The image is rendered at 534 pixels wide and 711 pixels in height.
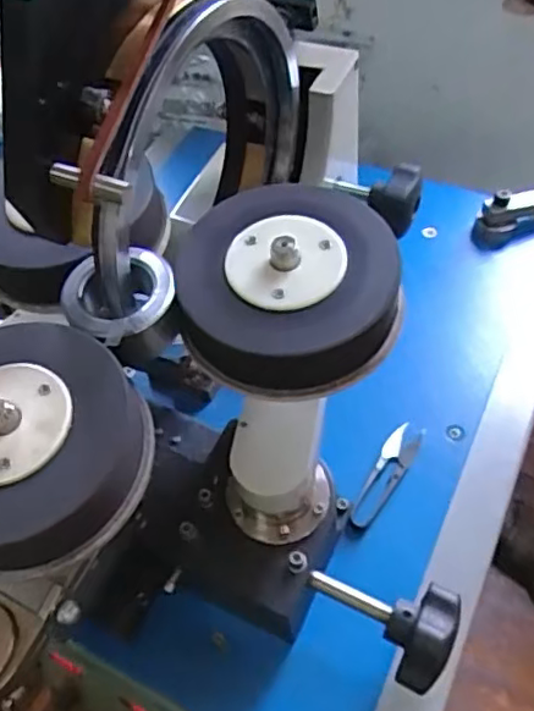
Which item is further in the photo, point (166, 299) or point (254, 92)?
point (254, 92)

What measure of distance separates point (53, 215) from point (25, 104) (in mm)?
69

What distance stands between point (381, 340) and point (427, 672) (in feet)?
0.67

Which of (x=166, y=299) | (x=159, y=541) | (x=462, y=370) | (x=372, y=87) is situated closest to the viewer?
(x=166, y=299)

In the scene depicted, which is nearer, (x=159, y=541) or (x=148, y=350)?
(x=148, y=350)

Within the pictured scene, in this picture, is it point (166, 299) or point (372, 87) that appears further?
point (372, 87)

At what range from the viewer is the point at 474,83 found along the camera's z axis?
0.87m

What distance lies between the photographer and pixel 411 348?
25.48 inches

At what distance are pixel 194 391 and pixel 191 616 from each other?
0.613ft

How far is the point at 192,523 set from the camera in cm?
49.3

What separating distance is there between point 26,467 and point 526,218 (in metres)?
0.55

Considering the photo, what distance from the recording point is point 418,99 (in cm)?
91.2

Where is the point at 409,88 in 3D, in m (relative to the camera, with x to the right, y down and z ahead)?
(0.183, -0.344, 0.903)

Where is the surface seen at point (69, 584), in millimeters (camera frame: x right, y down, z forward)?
(-120, 138, 426)

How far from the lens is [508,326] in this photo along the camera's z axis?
67.0 centimetres

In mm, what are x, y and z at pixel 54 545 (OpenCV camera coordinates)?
(-110, 97, 362)

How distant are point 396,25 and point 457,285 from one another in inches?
14.94

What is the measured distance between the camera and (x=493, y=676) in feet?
2.31

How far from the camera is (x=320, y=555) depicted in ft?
1.80

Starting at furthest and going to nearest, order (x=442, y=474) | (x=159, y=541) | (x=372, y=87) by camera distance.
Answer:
(x=372, y=87)
(x=442, y=474)
(x=159, y=541)

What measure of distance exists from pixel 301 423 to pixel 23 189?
0.742 ft

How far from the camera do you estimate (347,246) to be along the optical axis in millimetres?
439

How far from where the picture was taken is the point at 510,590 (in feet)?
2.48
